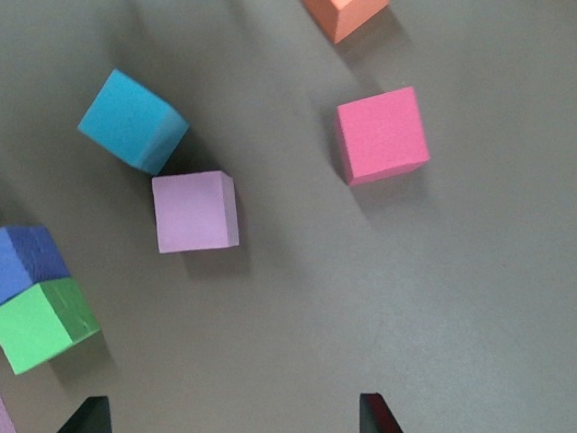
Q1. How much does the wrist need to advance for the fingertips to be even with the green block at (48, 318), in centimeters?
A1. 20 centimeters

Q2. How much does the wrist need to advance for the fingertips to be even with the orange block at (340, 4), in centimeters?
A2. 19 centimeters

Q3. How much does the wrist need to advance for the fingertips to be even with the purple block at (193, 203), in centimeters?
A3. 19 centimeters

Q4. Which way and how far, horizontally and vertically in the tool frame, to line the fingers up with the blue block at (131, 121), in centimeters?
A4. left: 10 centimeters / up: 14 centimeters

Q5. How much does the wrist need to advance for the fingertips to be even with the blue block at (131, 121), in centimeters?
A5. 21 centimeters

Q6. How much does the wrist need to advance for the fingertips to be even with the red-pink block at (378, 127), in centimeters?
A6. 18 centimeters

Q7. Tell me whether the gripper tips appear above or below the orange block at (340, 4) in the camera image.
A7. below

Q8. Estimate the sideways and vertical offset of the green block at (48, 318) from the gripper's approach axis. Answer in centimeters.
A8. left: 18 centimeters / down: 3 centimeters

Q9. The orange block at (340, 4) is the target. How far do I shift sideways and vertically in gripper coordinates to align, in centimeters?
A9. right: 7 centimeters / up: 23 centimeters

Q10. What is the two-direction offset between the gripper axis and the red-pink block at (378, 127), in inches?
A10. right: 4 inches / up: 5 inches

